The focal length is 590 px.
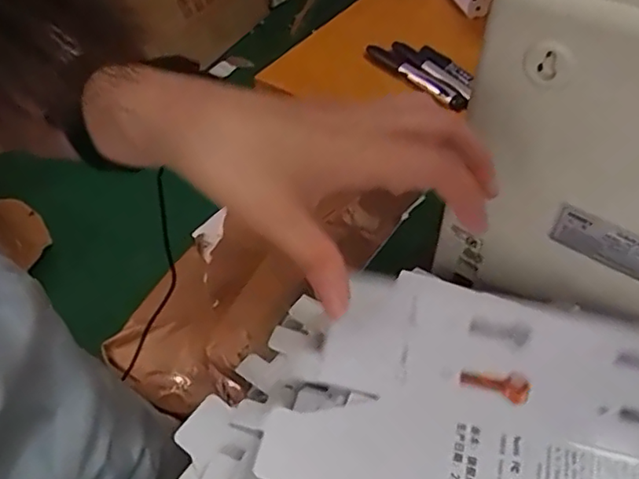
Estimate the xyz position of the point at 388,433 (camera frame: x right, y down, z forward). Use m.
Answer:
(0.033, 0.092, 0.289)

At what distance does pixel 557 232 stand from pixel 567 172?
0.216ft

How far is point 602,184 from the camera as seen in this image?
0.367 m

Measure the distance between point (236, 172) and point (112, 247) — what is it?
1.058 m

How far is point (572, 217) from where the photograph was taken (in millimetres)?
321

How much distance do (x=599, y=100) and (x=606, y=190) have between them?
0.078 m

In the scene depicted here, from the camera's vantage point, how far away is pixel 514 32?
0.895 feet

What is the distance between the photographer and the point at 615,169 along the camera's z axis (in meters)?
0.348

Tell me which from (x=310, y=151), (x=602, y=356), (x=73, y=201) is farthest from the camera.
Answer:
(x=73, y=201)

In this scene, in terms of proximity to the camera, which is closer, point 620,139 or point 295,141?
point 295,141

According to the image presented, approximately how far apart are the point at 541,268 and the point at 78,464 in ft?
1.110

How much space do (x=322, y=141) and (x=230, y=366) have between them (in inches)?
27.45

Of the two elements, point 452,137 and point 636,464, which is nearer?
point 452,137

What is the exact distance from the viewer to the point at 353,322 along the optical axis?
327 millimetres

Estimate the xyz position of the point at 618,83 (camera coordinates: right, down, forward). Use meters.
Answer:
(0.143, -0.075, 0.287)

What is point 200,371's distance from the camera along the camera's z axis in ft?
3.517

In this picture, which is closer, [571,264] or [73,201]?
[571,264]

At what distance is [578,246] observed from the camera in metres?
0.331

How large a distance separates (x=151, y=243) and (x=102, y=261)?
0.103m

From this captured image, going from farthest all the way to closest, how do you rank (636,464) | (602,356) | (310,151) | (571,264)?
(571,264) > (602,356) > (636,464) > (310,151)

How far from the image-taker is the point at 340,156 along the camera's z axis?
0.745 ft

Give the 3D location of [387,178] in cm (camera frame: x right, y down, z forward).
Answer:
(2.6, -2.4, 22.9)

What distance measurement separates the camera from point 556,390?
0.952 ft
